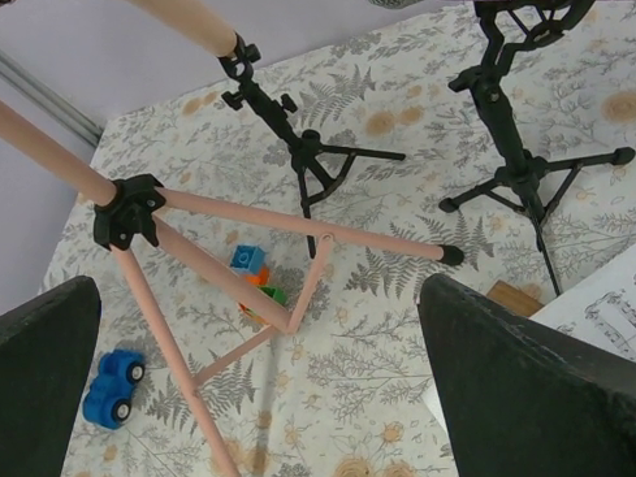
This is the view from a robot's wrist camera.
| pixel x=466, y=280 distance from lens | 0.554 meters. |
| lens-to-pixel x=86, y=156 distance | 1.078 meters. |
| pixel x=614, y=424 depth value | 0.072 meters. |
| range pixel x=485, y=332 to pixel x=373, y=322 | 0.475 meters. |
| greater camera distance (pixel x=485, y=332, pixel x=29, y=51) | Pixel x=29, y=51. |
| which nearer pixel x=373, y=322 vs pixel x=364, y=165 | Pixel x=373, y=322. |
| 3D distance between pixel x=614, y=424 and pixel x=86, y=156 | 1.138 meters. |
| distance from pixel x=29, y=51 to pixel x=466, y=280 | 0.825 meters. |
